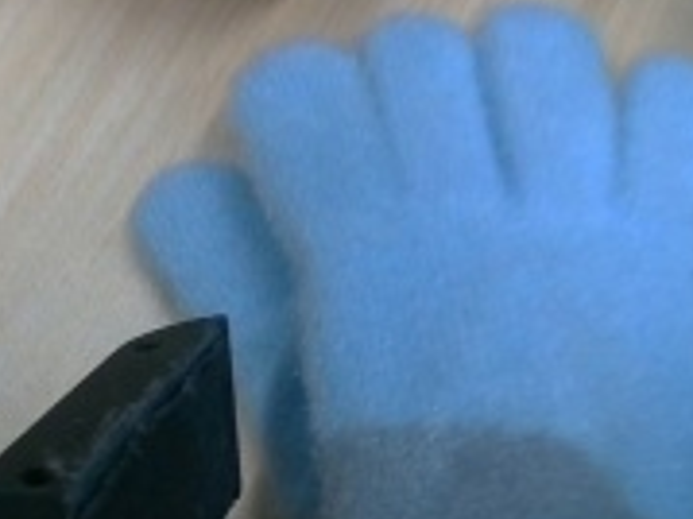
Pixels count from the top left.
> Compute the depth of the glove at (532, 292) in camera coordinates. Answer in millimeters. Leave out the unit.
94
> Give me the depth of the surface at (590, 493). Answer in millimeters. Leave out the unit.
83
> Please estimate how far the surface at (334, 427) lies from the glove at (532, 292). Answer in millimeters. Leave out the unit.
27
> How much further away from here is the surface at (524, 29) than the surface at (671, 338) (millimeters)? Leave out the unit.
26
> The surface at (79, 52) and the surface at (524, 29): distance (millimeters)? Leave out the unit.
72
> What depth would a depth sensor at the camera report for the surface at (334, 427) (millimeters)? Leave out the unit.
89
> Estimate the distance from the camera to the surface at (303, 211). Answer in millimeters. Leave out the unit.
102
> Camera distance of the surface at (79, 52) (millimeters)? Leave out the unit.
144
